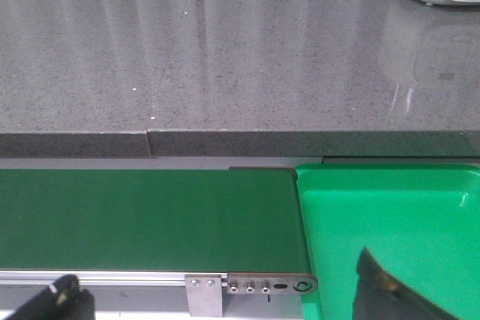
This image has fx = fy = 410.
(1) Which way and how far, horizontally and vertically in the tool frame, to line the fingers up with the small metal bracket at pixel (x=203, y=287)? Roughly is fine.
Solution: To center the small metal bracket at pixel (x=203, y=287) on the tool axis, the gripper moves 1 inch to the left and 6 inches down.
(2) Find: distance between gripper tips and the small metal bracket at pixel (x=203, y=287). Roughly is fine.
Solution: Around 11 inches to the small metal bracket at pixel (x=203, y=287).
